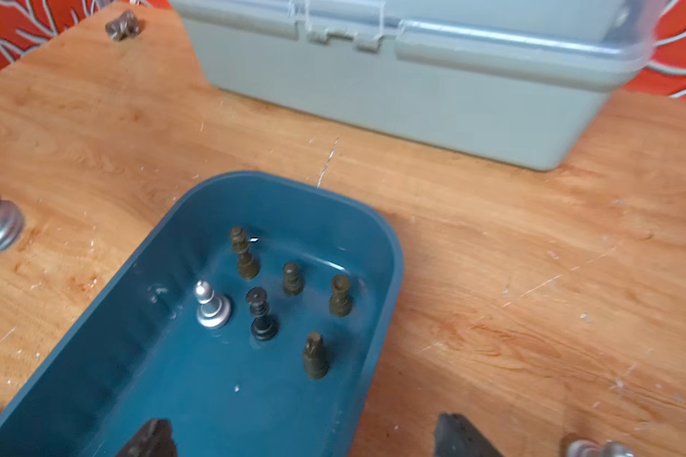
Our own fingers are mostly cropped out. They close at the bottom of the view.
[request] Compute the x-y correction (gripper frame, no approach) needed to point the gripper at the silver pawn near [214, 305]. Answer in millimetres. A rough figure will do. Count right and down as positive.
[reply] (-67, 83)
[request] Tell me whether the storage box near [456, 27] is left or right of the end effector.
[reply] right
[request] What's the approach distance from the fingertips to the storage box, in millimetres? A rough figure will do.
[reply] 252
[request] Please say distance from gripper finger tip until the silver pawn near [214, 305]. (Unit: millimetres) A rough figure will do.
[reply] 188
